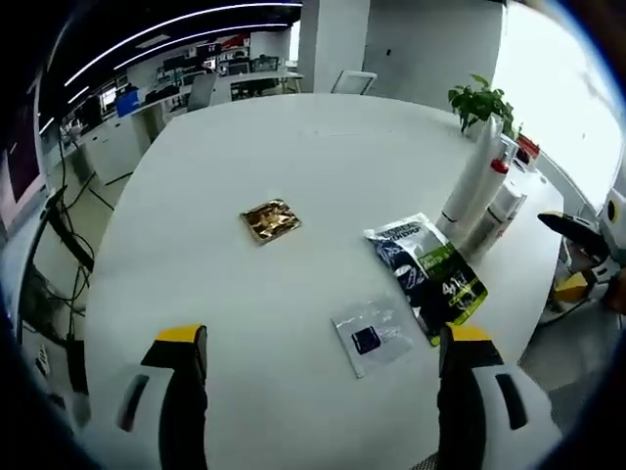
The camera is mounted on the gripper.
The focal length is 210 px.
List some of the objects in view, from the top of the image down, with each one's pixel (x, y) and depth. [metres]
1. white chair: [348, 81]; 0.981 m
2. gray office chair: [202, 85]; 1.298 m
3. white bottle: [481, 177]; 0.186 m
4. gold foil packet: [273, 218]; 0.265 m
5. black green snack pouch: [439, 287]; 0.205 m
6. clear plastic bag: [373, 336]; 0.173 m

